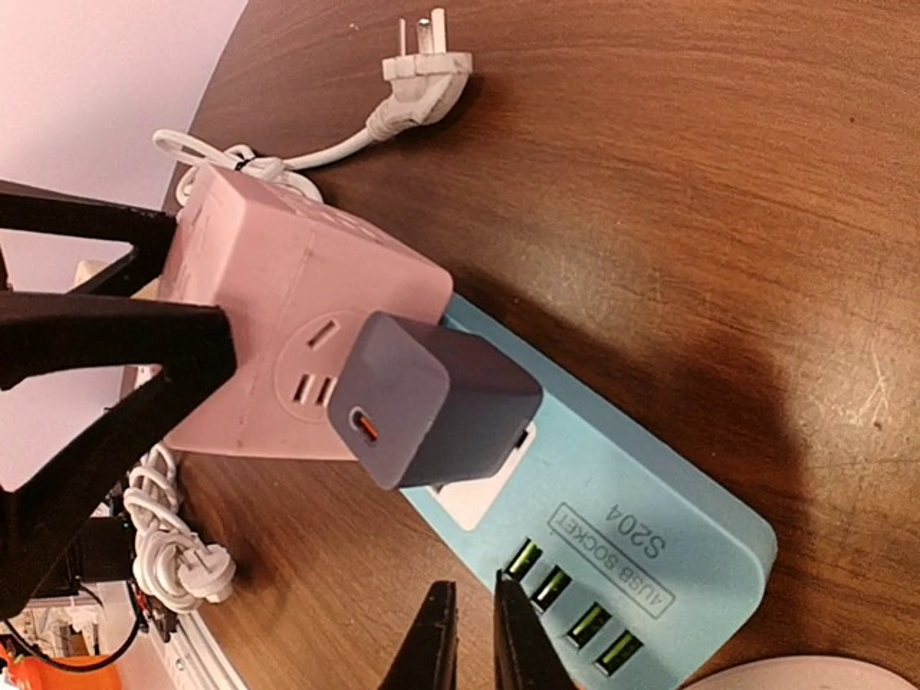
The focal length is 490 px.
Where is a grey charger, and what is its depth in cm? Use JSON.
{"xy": [429, 406], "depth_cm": 8.5}
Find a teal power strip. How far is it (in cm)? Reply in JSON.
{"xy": [640, 561], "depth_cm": 8.5}
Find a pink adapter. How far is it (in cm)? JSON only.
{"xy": [298, 272], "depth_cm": 9.5}
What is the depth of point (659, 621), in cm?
8.0
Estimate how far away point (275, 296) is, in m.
0.094
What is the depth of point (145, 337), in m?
0.072
